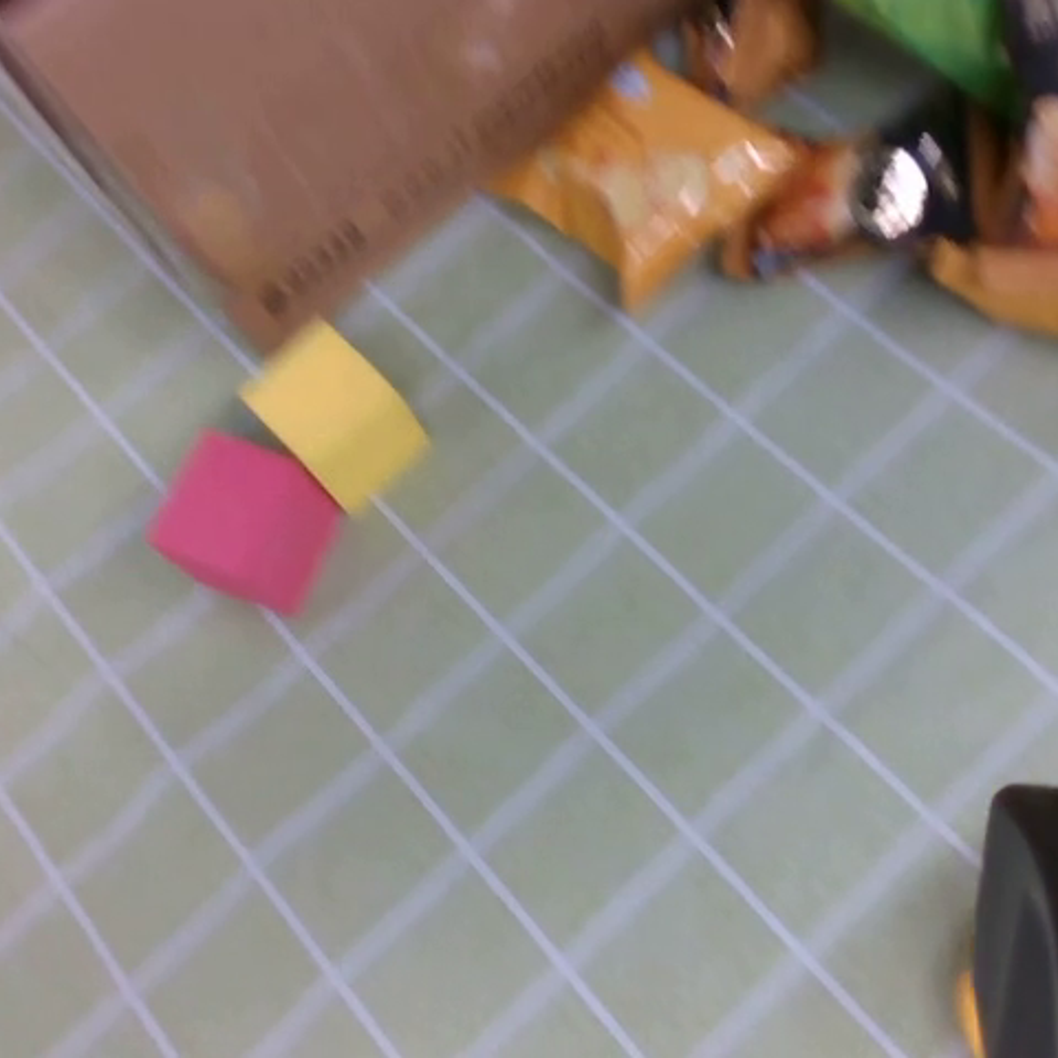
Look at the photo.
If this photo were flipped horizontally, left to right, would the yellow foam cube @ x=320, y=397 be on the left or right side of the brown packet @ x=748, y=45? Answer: Right
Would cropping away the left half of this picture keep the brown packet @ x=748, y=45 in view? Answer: Yes
